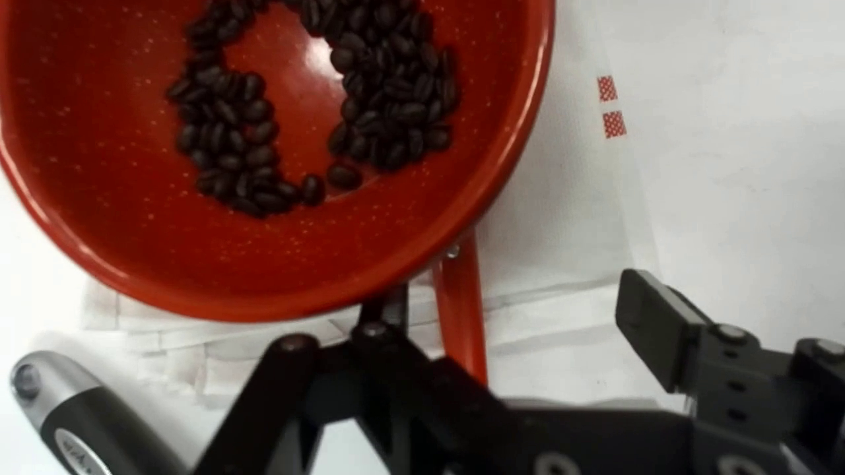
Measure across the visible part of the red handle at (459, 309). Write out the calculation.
Actual span ≈ 1.6 cm
Opposite edges: (438, 312), (482, 307)
Span in pixels = √((482 - 438)² + (312 - 307)²) = 44 px
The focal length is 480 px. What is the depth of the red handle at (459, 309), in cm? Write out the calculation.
Distance from the camera = focal length × actual span / span in pixels = 480 × 1.6 / 44 = 17.5 cm
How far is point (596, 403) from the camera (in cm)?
19.4
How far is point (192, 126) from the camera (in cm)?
19.0
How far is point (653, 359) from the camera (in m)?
0.14
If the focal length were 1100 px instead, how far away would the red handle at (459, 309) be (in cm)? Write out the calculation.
Distance from the camera = focal length × actual span / span in pixels = 1100 × 1.6 / 44 = 40.0 cm
